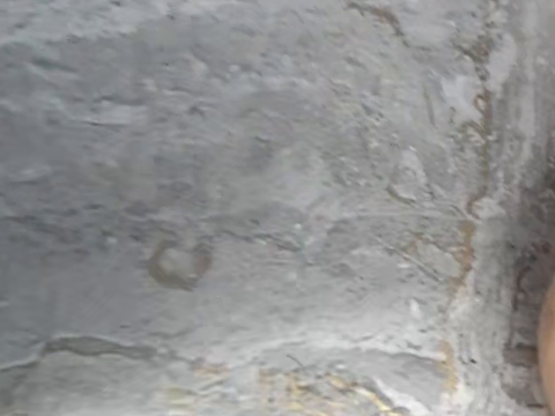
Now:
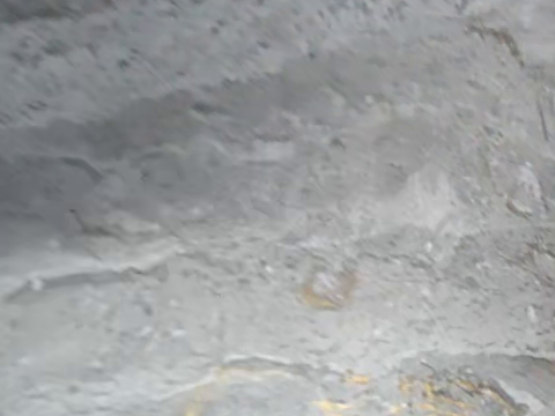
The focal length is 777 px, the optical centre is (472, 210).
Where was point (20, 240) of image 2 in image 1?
out of view
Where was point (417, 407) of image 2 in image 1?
[280, 403]
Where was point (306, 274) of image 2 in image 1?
[155, 249]
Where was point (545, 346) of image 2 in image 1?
[429, 344]
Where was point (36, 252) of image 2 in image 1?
out of view
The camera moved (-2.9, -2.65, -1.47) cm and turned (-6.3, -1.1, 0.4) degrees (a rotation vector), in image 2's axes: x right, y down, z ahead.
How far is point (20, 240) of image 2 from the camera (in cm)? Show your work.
Same point in image 1: out of view, so can't triangulate
Estimated depth ≈ 17.4 cm
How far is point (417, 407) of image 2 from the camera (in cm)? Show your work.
Same point in image 1: (280, 403)
Lens distortion: small, but non-square pixels can throw off triangulation
Estimated depth ≈ 21.3 cm
